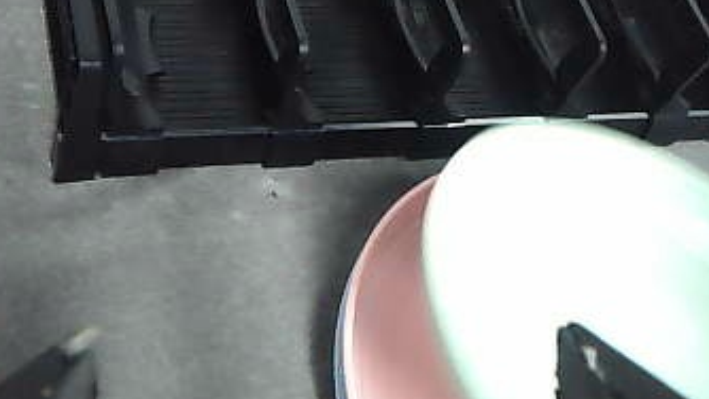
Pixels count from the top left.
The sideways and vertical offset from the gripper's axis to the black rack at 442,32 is 5 cm to the right and 3 cm down.
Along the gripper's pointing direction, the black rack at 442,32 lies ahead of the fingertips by 29 cm.
